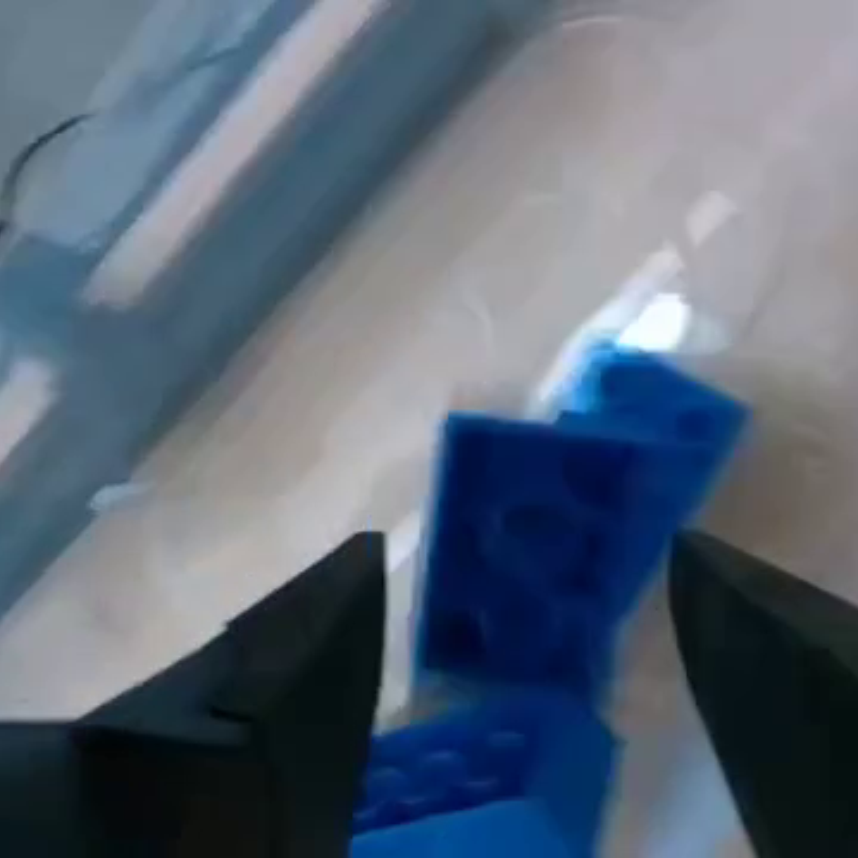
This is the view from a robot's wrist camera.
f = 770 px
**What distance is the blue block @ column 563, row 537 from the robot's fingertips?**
7 millimetres

